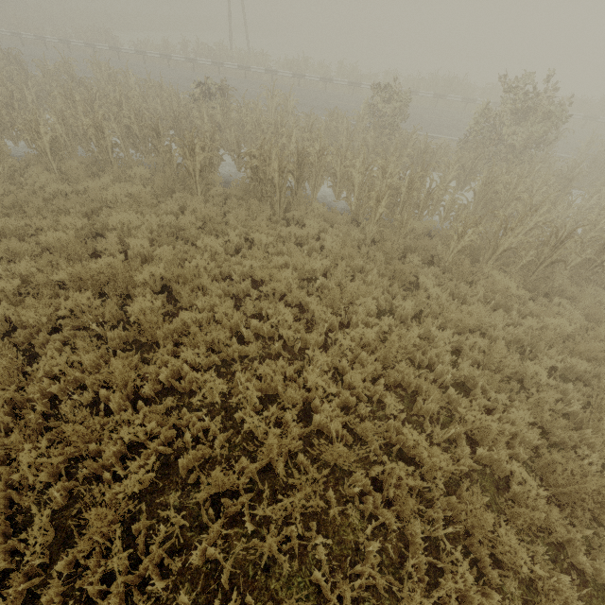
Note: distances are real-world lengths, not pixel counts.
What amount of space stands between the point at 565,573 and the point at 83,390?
7025 millimetres

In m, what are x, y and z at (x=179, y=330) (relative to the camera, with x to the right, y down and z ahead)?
(-2.25, 0.51, 5.52)

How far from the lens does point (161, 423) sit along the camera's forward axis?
438cm

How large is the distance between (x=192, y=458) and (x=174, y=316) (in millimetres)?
2899

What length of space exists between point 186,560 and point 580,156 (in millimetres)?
19720

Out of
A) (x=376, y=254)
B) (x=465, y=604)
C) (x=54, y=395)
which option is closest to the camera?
(x=465, y=604)

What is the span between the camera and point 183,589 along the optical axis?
3201 millimetres

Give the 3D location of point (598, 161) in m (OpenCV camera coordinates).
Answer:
(12.64, -6.03, 12.91)

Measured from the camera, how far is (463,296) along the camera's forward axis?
7145 millimetres

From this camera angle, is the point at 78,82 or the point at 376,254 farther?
the point at 78,82

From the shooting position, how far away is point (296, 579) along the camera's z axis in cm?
344

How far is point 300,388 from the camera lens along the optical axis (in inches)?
197

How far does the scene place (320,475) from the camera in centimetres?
384

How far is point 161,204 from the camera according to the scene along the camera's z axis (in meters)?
8.26

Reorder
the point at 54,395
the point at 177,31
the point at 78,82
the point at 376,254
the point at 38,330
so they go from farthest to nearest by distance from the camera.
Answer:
the point at 177,31 > the point at 78,82 > the point at 376,254 > the point at 38,330 > the point at 54,395

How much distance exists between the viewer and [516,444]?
460 centimetres

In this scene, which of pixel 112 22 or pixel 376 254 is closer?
pixel 376 254

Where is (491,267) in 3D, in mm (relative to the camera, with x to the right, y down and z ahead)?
(4410, -829, 7074)

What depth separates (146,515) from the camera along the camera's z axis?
372cm

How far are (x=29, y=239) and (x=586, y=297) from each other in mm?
12887

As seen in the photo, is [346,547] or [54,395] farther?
[54,395]

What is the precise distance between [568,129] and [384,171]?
1059cm

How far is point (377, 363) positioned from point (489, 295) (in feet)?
12.1
